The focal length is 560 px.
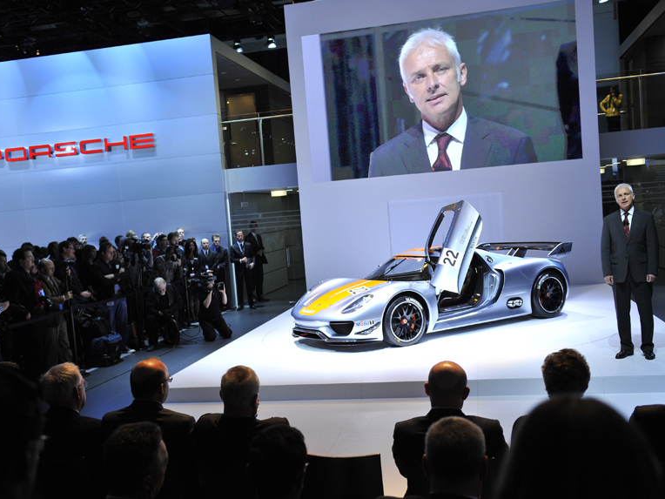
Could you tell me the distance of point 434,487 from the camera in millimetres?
1476

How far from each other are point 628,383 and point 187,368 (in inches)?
176

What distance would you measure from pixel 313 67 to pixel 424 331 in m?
6.45

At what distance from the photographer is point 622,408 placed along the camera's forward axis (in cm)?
451

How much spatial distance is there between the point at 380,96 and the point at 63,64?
7.88m

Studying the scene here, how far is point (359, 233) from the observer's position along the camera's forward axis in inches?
439

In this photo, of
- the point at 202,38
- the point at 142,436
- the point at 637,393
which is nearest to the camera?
the point at 142,436

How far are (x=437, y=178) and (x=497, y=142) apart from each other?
4.13 ft

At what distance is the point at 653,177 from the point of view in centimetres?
1217

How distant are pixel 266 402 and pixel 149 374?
9.09 feet

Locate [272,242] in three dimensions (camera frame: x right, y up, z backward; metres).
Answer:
(-1.47, 0.17, -13.42)

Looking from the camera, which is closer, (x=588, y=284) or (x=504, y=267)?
(x=504, y=267)

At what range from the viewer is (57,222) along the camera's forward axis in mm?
13394

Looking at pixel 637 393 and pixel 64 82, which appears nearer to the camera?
pixel 637 393

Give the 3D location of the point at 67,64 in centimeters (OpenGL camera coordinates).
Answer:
(-632, 442, -1308)

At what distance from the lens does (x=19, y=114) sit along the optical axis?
43.8 feet

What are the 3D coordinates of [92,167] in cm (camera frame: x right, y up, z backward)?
(-575, 196, -1317)

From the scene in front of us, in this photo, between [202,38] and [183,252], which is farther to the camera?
[202,38]

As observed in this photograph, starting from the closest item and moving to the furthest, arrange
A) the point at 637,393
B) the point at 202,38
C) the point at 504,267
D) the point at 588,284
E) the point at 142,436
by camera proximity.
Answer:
1. the point at 142,436
2. the point at 637,393
3. the point at 504,267
4. the point at 588,284
5. the point at 202,38

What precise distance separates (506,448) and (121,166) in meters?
12.4

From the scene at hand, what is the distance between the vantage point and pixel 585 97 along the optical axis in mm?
10071

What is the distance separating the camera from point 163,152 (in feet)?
42.4

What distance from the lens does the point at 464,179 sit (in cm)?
1061
